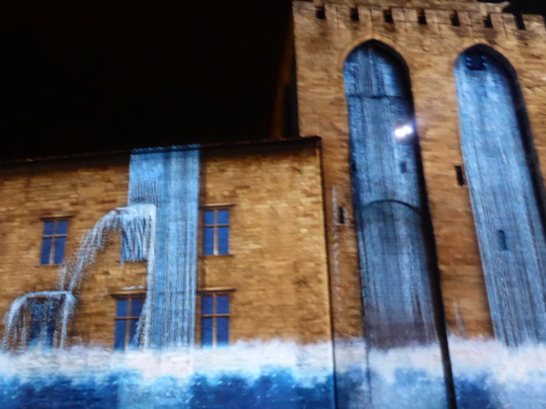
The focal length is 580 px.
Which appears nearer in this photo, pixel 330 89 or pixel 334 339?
pixel 334 339

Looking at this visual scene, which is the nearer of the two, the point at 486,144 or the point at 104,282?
the point at 104,282

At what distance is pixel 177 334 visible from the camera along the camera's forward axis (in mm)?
16343

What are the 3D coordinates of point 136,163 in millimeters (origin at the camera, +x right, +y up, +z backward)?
(-4558, 1371, -19047)

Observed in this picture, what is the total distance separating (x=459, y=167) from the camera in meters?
19.5

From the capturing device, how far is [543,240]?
18964 millimetres

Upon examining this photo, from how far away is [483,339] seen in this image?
55.4 feet

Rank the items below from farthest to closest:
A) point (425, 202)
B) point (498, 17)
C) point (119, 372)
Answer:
point (498, 17), point (425, 202), point (119, 372)

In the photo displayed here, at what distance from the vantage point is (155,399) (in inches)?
612

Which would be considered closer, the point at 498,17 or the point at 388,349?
the point at 388,349

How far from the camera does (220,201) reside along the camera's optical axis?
18.3 m

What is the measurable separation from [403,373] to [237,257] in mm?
5874

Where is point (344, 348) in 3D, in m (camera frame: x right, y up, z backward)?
(2.02, -4.08, -16.12)

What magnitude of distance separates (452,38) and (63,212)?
1516 cm

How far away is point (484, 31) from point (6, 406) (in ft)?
68.0

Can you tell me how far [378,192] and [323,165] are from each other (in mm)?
1994

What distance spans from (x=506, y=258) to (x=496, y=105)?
19.7 ft

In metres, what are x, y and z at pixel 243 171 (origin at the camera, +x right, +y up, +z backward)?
(-0.95, 1.06, -18.62)

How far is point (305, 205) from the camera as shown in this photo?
17892mm

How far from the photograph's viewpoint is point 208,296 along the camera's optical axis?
55.4ft

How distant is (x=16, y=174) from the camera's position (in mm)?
19226

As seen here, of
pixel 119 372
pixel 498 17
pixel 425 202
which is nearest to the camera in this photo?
pixel 119 372

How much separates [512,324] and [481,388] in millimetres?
2279
